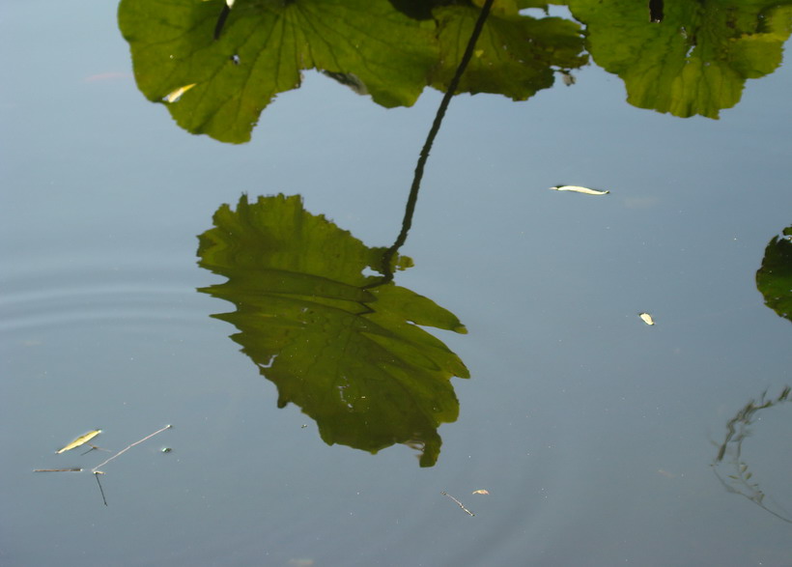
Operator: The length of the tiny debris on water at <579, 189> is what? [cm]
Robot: Best guess, 8 centimetres.
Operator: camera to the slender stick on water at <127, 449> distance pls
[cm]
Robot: 141 centimetres from the camera.
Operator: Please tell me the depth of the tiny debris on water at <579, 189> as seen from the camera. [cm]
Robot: 174 centimetres, roughly.
